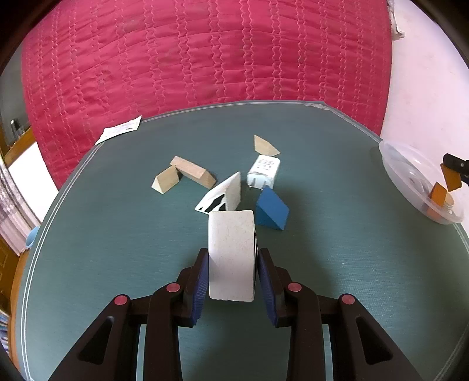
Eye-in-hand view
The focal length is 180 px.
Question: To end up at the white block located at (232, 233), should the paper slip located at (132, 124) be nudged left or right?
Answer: Right.

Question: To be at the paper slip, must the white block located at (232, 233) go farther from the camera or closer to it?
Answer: Farther.

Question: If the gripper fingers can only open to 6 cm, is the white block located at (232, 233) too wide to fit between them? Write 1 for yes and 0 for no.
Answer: 0

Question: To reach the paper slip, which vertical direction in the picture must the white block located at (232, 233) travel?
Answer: Up.

